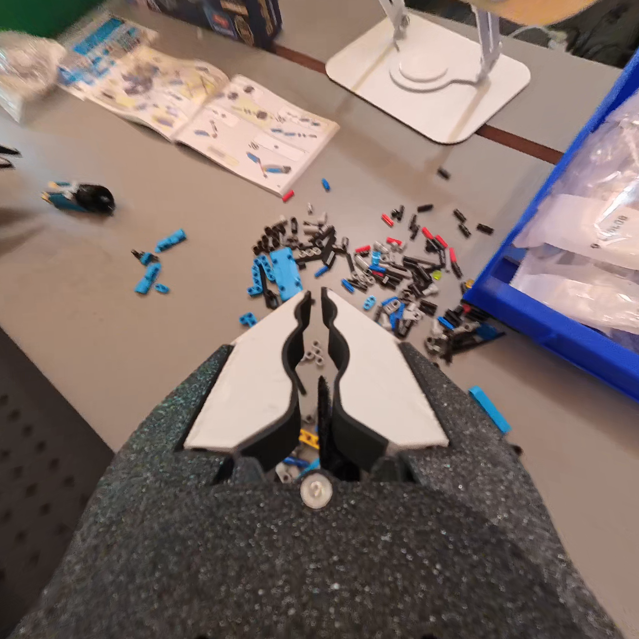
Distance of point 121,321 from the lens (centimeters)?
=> 28.3
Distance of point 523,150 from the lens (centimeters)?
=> 30.4
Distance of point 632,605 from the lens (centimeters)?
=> 17.9
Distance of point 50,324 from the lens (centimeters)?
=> 28.9
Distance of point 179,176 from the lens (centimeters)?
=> 33.8
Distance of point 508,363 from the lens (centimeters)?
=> 23.5
